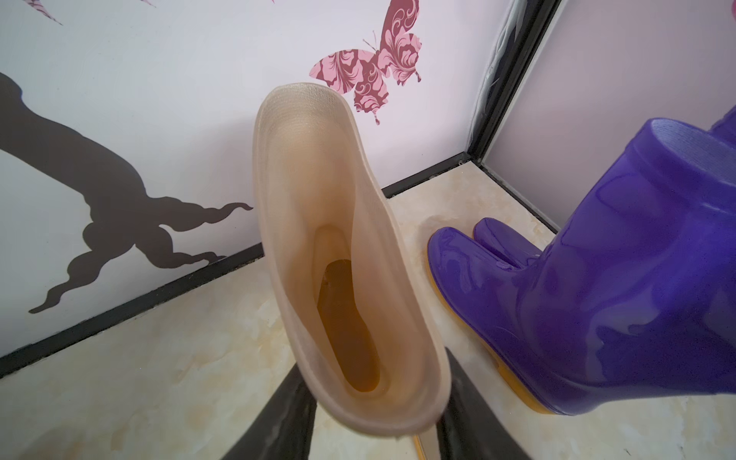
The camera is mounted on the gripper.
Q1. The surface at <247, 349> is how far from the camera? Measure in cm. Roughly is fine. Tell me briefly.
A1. The surface at <247, 349> appears at a camera distance of 31 cm.

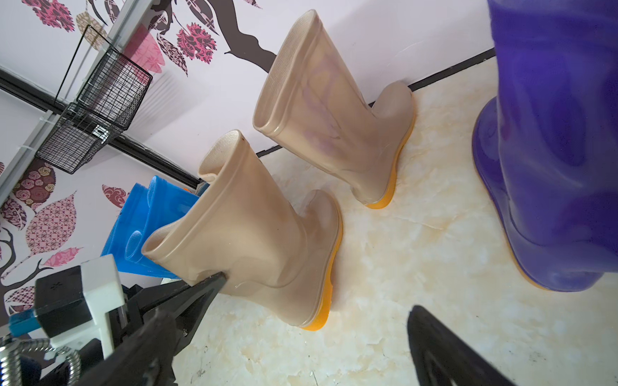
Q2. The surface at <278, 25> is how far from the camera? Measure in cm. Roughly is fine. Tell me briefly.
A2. The surface at <278, 25> appears at a camera distance of 45 cm.

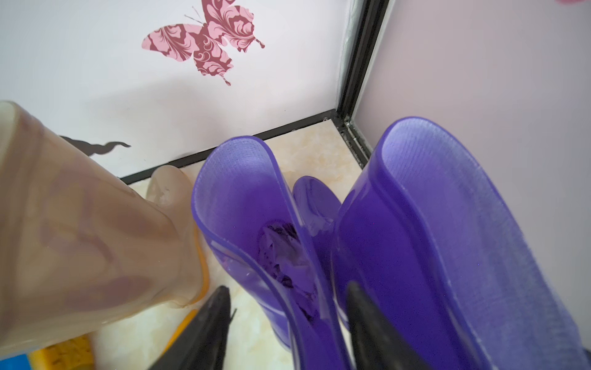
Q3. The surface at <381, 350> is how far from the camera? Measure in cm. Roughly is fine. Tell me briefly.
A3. The surface at <381, 350> appears at a camera distance of 6 cm.

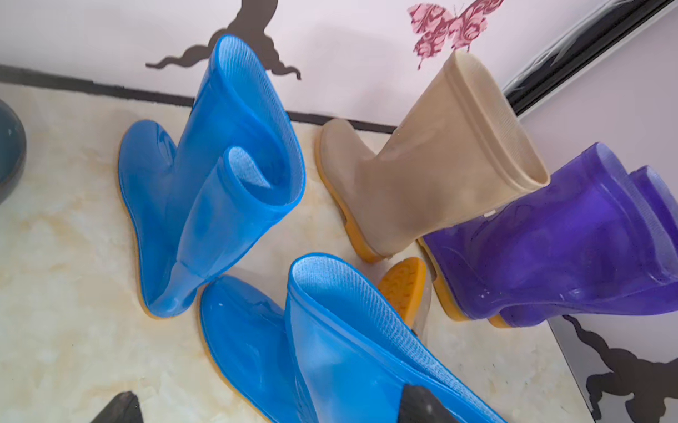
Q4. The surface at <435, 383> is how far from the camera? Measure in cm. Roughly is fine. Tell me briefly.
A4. The surface at <435, 383> appears at a camera distance of 21 cm.

